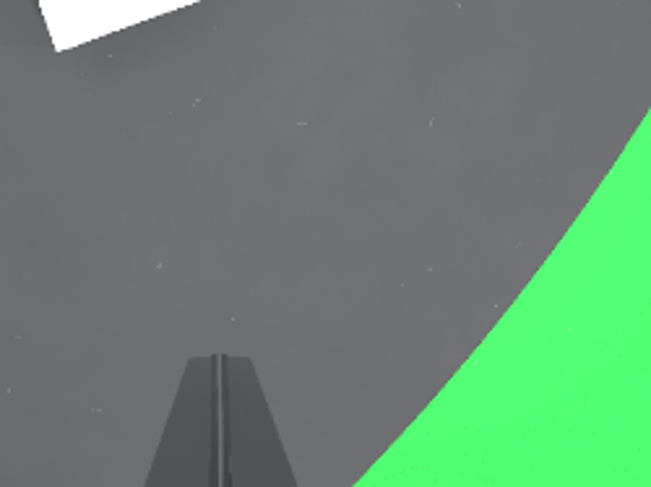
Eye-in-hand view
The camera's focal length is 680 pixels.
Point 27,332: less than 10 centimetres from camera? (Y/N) N
